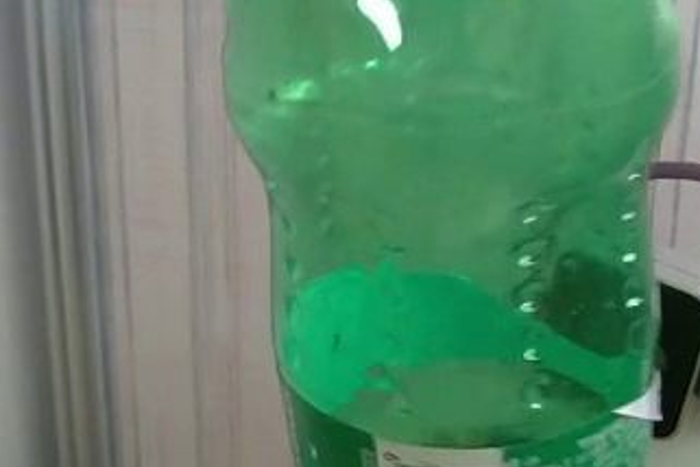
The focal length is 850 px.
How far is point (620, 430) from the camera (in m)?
0.118
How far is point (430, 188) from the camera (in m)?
0.097
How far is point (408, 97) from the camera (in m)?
0.092
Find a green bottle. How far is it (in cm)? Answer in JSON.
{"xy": [450, 46], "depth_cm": 9.0}
